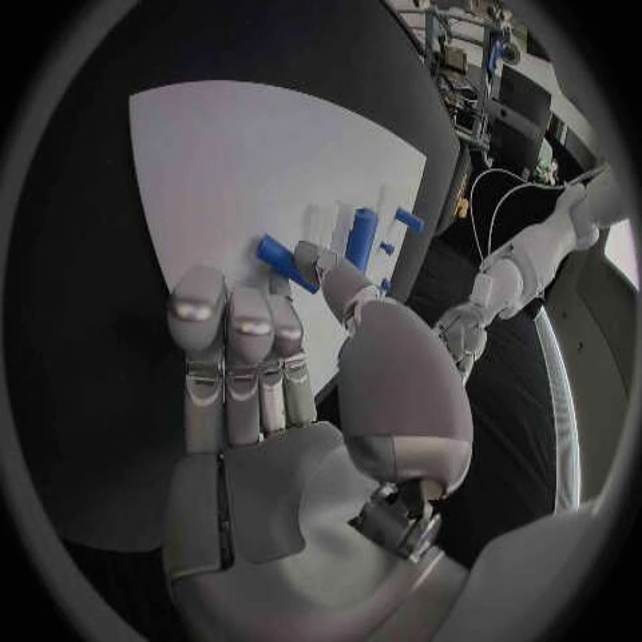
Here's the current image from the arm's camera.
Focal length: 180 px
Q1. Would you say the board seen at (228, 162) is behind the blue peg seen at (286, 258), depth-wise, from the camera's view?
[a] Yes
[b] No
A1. [b] No

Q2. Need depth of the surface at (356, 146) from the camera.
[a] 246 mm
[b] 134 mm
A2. [b] 134 mm

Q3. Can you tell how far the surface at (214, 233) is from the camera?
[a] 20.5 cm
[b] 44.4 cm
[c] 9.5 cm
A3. [c] 9.5 cm

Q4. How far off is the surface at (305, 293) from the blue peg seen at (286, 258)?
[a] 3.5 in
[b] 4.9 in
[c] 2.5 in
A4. [c] 2.5 in

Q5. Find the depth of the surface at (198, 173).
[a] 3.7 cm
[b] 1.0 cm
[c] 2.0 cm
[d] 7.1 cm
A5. [d] 7.1 cm

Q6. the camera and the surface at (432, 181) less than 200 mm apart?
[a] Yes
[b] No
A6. [b] No

